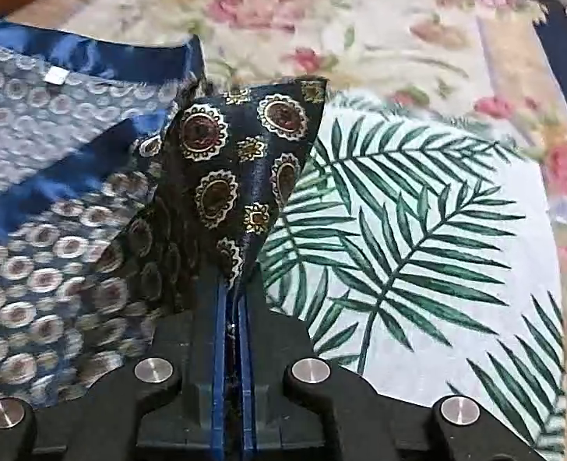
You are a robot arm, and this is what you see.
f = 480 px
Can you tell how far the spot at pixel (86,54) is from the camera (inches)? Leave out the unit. 11.9
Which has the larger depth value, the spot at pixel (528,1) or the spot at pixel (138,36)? spot at pixel (528,1)
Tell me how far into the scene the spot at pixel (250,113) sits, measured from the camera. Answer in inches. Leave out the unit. 5.1
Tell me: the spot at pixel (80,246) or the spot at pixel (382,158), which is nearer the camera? spot at pixel (80,246)
